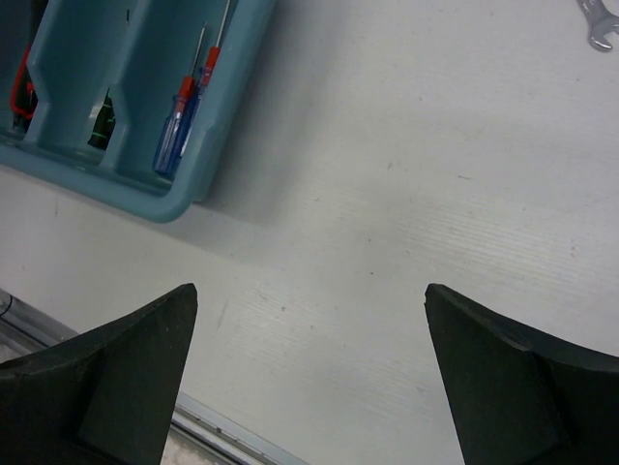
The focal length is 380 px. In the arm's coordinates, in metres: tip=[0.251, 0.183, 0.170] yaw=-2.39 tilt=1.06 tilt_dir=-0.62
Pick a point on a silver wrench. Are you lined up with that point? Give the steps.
Silver wrench: pixel (603, 21)
Spot straight below the gripper: (384, 300)
Offset right in the image ~ 0.181 m
Offset up in the image ~ 0.214 m
Image right, in the arm's axes = (cos(yaw), sin(yaw)) = (cos(-2.39), sin(-2.39)) = (-0.731, -0.683)
Image up, in the arm's axes = (-sin(yaw), cos(yaw)) = (0.683, -0.731)
Move = offset right * image right + offset up * image up = 0.181 * (-0.731, -0.683) + 0.214 * (0.683, -0.731) = (0.014, -0.280) m
Goal = tip + move = (0.251, 0.183) + (0.014, -0.280) = (0.265, -0.097) m
Length of the move = sqrt(0.014**2 + (-0.280)**2) = 0.280 m
Lined up (within 0.02 m)? 0.280 >= 0.02, so no
